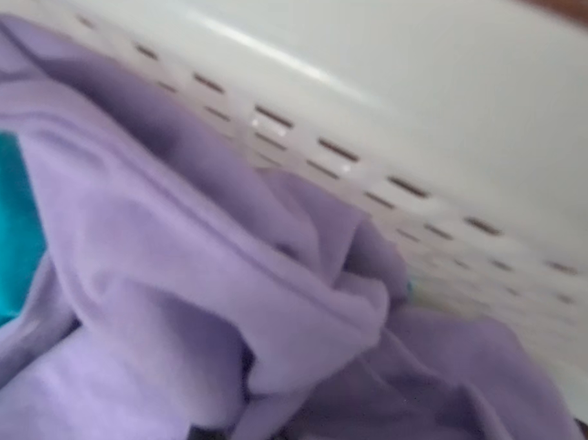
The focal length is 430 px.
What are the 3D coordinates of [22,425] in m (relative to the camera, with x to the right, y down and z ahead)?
(-0.068, 0.047, 0.105)

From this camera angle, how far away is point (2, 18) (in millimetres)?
63

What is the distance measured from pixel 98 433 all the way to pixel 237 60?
0.10m

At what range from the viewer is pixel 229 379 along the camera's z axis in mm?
83

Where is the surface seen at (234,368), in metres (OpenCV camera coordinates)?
(-0.012, 0.025, 0.083)

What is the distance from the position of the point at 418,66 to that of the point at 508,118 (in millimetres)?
10

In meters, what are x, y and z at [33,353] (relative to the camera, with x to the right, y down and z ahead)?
(-0.070, 0.033, 0.112)

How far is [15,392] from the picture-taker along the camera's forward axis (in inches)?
4.22

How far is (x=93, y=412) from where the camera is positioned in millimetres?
107

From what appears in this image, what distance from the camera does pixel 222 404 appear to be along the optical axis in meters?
0.08

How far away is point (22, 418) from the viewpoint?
0.347 ft

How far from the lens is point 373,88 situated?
5.1 centimetres

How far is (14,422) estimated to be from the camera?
0.345 feet

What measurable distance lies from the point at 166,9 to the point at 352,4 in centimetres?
2.2

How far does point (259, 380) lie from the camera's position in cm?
8.4
